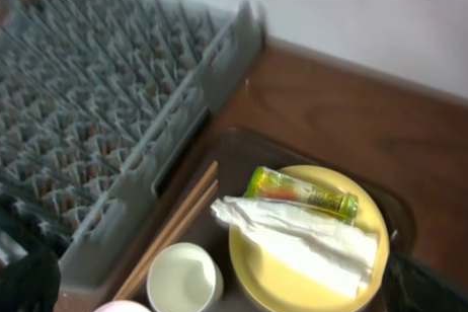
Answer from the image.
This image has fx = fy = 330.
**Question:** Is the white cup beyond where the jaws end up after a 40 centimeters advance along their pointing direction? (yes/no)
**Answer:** No.

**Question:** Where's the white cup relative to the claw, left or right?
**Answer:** Left.

